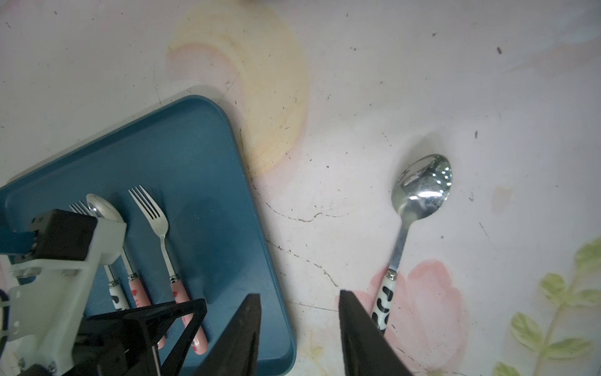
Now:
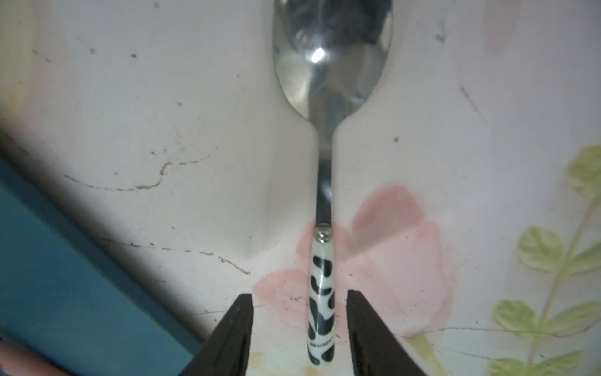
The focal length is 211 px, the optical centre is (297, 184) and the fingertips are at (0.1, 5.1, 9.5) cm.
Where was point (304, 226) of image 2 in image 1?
[379, 268]
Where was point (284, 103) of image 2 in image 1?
[389, 204]
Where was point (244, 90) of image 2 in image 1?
[371, 193]
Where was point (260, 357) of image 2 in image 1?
[319, 351]
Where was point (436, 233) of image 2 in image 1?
[458, 297]
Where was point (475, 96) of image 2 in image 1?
[486, 228]
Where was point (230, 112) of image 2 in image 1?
[361, 200]
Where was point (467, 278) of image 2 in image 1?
[475, 336]
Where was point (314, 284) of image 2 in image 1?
[379, 303]
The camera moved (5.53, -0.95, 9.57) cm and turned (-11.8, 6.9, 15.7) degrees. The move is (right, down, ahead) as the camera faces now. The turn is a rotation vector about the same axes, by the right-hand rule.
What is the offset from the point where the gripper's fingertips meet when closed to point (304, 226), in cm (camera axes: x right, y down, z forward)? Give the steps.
In image 1: (379, 268)
Lens distortion: small
Without the rotation = (379, 268) rotated by (11.8, -6.9, -15.7) degrees = (360, 200)
Parallax in x = 360 − 304 = 56 px
Pixels from centre = 360 − 297 = 63 px
Depth = (focal length × move right − pixels from centre × move ahead) / parallax = (211 × 5.53 − 63 × 9.57) / 56 = (1166.83 − 602.91) / 56 = 563.92 / 56 = 10.1 cm
Right of the camera = (x − centre x) × depth / focal length = (304 − 297) × 10.1 / 211 = 0.3 cm
Down from the camera = (y − centre y) × depth / focal length = (226 − 184) × 10.1 / 211 = 2.0 cm
From the fingertips = (right, down, depth) − fingertips = (0.3, 2.0, 10.1) − (0.1, 5.1, 9.5) = (0.2, -3.1, 0.6) cm
If I closed now, would that point be between the fingertips? no
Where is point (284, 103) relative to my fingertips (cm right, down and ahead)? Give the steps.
In image 1: (389, 204)
Lens distortion: small
Without the rotation = (389, 204) rotated by (11.8, -6.9, -15.7) degrees = (357, 139)
Parallax in x = 357 − 284 = 73 px
Pixels from centre = 357 − 297 = 60 px
Depth = (focal length × move right − pixels from centre × move ahead) / parallax = (211 × 5.53 − 60 × 9.57) / 73 = (1166.83 − 574.2) / 73 = 592.63 / 73 = 8.1 cm
Right of the camera ≈ -0.5 cm
Down from the camera ≈ -2.9 cm
From the fingertips = (right, down, depth) − fingertips = (-0.5, -2.9, 8.1) − (0.1, 5.1, 9.5) = (-0.6, -8.0, -1.4) cm
If I closed now, would that point be between the fingertips? no
